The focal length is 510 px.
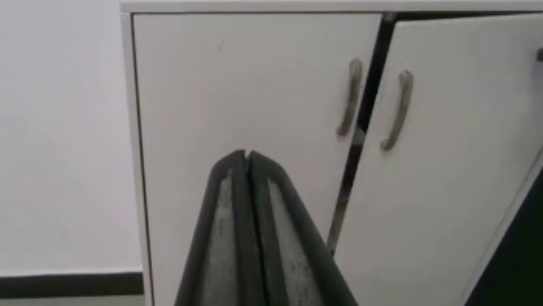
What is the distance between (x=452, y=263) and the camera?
0.699 metres

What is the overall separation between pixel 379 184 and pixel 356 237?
0.083 m

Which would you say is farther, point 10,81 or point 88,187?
point 88,187

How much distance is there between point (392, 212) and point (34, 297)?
0.721m

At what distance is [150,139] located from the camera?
0.487 metres

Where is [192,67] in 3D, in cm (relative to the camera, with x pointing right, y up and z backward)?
(-7.1, 7.5, -45.3)

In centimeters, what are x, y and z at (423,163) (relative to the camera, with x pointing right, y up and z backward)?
(16.1, -1.2, -57.8)

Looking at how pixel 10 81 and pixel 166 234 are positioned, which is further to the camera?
pixel 10 81

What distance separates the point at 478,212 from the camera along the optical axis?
2.112 feet

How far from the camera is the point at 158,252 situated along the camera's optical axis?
582mm

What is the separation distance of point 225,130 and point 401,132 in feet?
0.599

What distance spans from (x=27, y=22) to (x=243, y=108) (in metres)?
0.361

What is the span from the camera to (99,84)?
71.9 cm

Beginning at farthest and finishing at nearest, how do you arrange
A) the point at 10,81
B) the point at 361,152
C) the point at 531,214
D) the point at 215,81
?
the point at 531,214
the point at 10,81
the point at 361,152
the point at 215,81

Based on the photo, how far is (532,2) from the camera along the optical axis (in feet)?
1.596

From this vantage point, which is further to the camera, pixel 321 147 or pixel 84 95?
pixel 84 95

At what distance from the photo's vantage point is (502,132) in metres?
0.573

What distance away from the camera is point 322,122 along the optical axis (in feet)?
1.709

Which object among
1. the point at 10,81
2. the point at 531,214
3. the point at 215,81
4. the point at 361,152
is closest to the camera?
the point at 215,81

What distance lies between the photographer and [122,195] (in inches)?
33.30

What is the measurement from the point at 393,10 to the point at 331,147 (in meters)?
0.147

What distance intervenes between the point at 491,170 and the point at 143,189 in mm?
385

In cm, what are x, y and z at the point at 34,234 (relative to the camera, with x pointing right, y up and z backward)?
(-42.2, -14.4, -86.2)
